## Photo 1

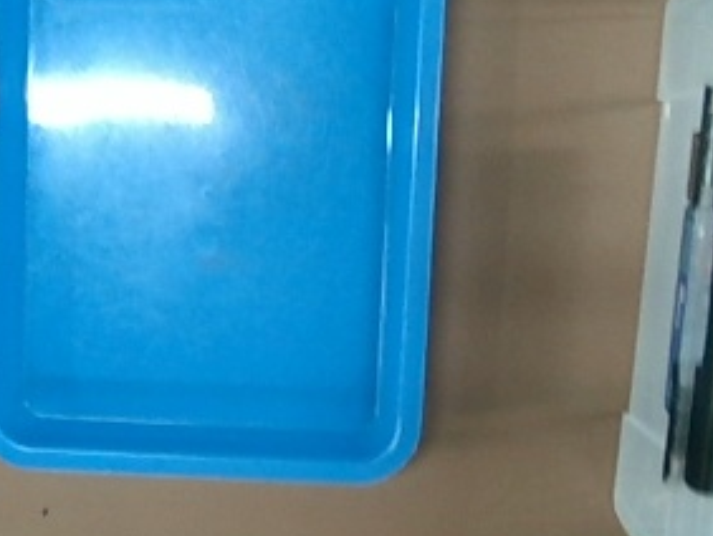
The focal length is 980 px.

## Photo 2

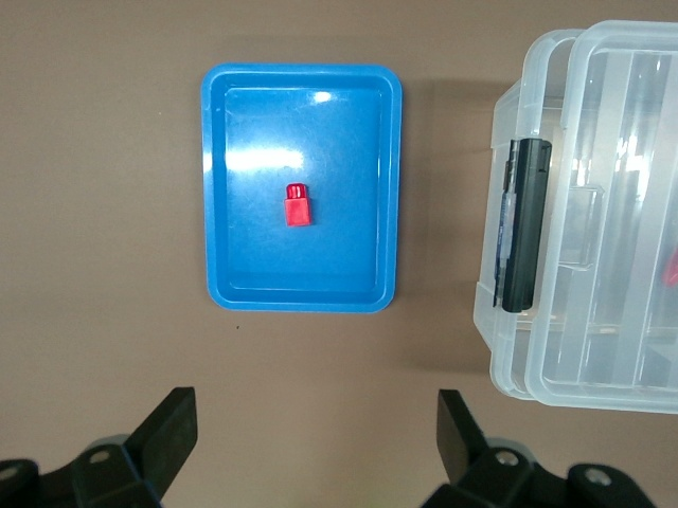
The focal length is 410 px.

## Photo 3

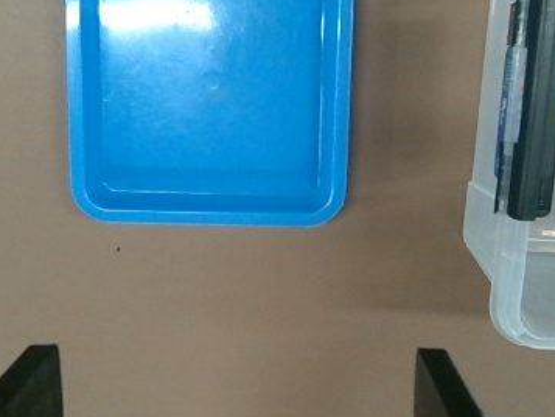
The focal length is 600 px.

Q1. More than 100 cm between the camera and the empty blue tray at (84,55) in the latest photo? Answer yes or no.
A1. No

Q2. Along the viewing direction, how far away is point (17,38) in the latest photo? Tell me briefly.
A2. 56.6 cm.

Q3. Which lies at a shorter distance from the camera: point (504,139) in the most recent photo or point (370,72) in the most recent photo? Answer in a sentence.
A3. Point (504,139) in the most recent photo is the nearer one.

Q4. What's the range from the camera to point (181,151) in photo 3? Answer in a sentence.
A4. I'd say 59.7 cm.

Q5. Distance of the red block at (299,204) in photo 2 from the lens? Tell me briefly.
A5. Approximately 55.9 cm.

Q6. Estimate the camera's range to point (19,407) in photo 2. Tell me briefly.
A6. Close to 64.4 cm.

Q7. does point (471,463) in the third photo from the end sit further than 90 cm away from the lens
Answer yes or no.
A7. No

